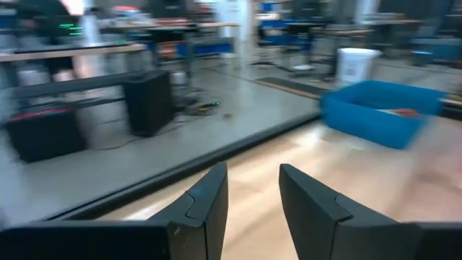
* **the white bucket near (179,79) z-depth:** 355.8 cm
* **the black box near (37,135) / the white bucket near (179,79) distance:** 200.5 cm
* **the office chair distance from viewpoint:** 531.2 cm
